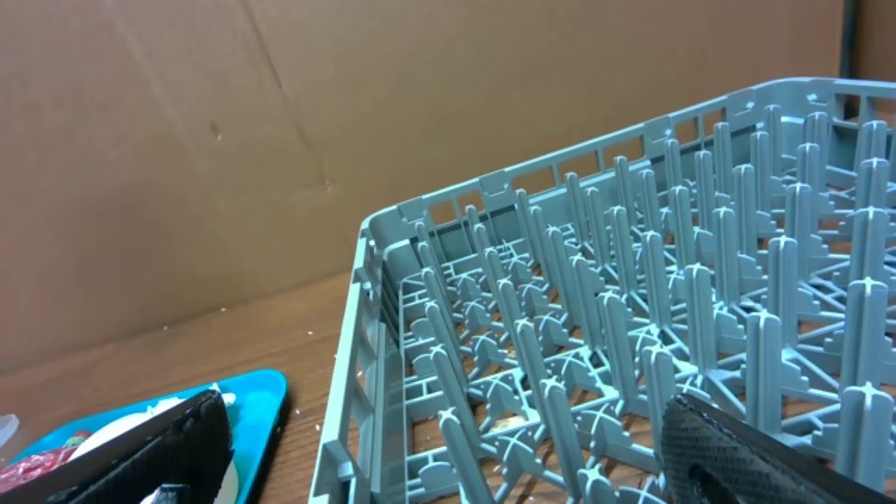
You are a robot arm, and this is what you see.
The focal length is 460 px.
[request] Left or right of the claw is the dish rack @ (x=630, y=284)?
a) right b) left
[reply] a)
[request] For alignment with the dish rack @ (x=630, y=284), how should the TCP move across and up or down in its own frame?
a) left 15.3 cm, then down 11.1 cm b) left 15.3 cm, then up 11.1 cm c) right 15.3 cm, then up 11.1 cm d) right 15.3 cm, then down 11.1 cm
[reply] d)
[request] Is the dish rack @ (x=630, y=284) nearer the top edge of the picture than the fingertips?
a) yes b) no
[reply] a)
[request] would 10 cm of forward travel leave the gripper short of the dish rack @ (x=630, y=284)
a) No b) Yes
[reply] b)
